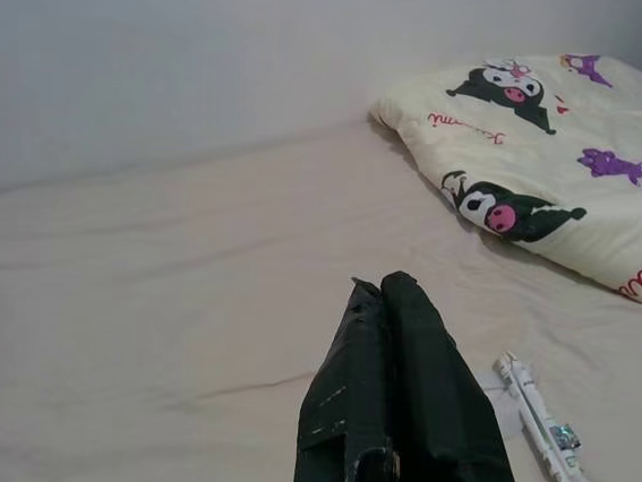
estimated depth of the point at (438, 50) (centimeters): 99
estimated depth of the point at (136, 149) (centimeters): 91
estimated depth of the point at (488, 307) (centimeters): 59
estimated depth of the point at (294, 131) (centimeters): 99
estimated depth of the point at (568, 258) (centimeters): 60
